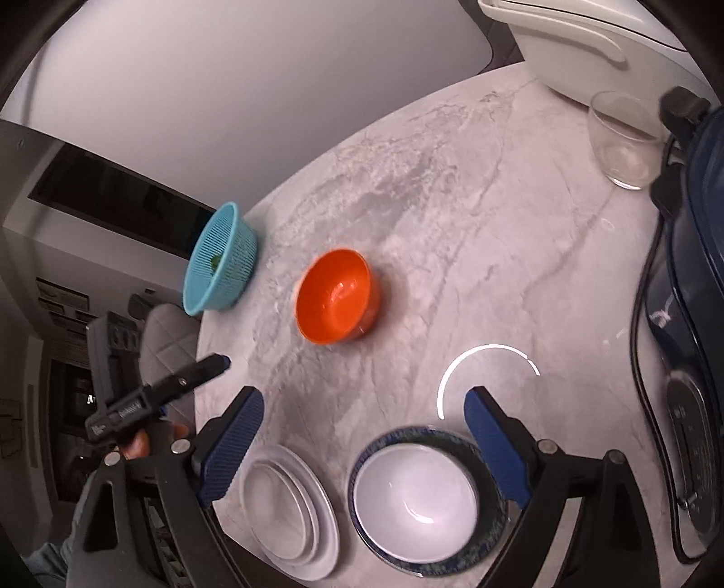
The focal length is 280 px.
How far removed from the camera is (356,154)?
42.6 centimetres

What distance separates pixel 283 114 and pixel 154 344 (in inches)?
34.76

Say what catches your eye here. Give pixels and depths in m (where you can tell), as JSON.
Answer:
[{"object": "dark blue appliance", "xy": [692, 289]}, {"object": "clear glass", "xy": [626, 140]}, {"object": "blue patterned plate", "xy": [490, 529]}, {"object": "white bowl", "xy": [416, 502], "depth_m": 0.190}]

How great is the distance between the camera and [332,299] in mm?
344

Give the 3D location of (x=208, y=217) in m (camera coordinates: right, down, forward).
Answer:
(-2.123, -1.310, 3.217)

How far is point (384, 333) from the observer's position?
0.987 feet

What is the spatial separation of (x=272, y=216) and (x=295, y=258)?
0.175 m

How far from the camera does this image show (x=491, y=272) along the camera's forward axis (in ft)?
0.800

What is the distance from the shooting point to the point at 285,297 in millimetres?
433

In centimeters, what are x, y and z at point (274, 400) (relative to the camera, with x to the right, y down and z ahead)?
(-13.4, 13.1, 38.8)

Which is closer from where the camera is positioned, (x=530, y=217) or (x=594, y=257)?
(x=594, y=257)

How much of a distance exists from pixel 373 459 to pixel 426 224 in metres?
0.252

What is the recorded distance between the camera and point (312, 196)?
46.8cm

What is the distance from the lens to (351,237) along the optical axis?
0.375 metres

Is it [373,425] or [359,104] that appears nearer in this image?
[373,425]

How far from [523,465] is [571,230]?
0.237 m

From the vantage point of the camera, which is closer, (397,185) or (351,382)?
(351,382)

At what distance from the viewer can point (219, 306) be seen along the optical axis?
511 millimetres
